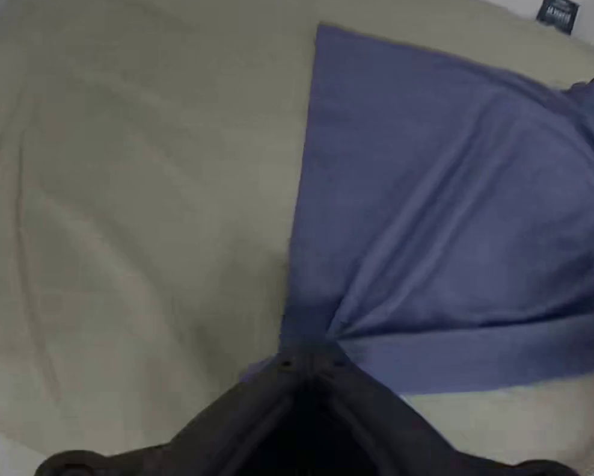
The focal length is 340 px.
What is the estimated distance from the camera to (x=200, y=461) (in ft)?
0.192

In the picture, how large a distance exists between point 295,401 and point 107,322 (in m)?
0.151

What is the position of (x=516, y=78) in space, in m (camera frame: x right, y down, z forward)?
(0.327, -0.232, 0.400)

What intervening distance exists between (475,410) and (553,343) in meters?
0.076

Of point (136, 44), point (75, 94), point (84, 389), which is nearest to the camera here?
point (84, 389)

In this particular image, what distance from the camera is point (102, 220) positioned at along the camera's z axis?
0.224 metres

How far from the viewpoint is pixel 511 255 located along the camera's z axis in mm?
233

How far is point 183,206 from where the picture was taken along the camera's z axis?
239 millimetres

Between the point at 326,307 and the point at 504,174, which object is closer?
the point at 326,307

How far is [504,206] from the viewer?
0.858 ft

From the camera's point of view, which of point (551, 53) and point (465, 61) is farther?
point (551, 53)

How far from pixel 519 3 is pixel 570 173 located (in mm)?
1026

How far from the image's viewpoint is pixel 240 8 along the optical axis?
0.463m

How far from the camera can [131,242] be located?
218 mm

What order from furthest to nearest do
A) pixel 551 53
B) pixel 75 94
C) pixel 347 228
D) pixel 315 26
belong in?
1. pixel 551 53
2. pixel 315 26
3. pixel 75 94
4. pixel 347 228

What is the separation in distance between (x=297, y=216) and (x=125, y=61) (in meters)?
0.308

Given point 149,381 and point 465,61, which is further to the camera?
point 465,61

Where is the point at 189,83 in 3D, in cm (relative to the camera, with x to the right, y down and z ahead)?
(-11.6, -16.0, 32.5)

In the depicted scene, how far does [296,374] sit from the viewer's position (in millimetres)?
93

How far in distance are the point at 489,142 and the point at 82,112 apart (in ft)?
1.390

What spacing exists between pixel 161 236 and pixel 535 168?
0.358 metres

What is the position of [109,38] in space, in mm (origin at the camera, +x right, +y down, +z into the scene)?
(-274, -275, 384)

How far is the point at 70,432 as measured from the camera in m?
0.146
